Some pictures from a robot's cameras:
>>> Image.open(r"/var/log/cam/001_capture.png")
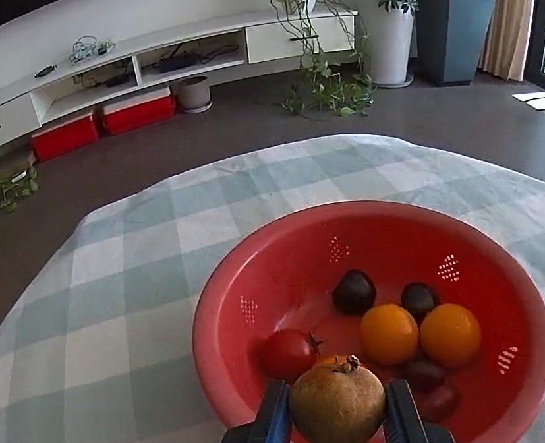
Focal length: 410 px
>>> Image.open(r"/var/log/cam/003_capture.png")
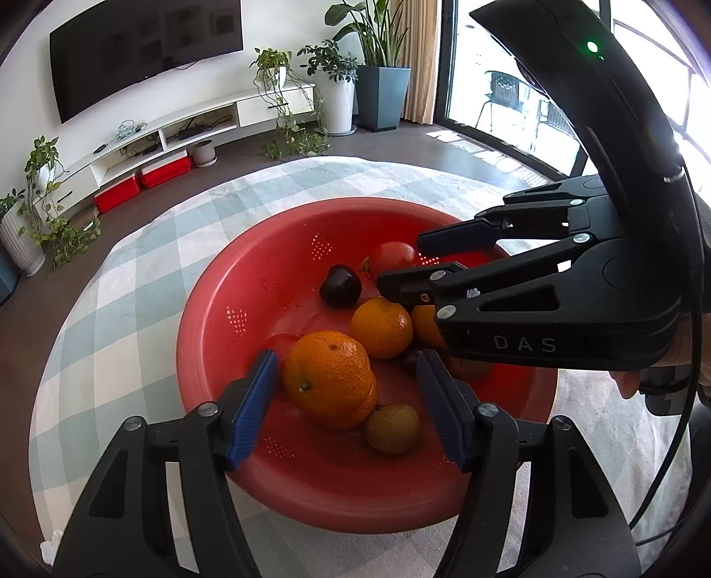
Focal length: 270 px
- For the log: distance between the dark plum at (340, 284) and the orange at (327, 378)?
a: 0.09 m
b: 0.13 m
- a
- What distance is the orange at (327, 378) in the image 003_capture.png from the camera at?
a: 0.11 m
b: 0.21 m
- a
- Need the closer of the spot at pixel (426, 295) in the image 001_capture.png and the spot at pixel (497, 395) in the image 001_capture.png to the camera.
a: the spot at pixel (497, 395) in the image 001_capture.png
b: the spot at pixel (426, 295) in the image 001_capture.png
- a
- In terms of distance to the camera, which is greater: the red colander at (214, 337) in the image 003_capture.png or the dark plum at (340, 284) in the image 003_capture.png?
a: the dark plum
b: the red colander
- a
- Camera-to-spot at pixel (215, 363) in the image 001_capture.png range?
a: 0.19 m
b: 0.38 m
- a
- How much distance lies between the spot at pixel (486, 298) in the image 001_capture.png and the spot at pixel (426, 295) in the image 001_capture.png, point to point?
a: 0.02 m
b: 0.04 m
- b
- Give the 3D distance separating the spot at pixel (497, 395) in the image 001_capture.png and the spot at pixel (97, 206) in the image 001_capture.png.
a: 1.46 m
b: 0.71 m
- a
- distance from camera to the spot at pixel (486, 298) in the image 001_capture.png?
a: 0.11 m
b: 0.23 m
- b
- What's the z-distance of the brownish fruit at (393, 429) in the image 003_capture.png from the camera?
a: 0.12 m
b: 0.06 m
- a
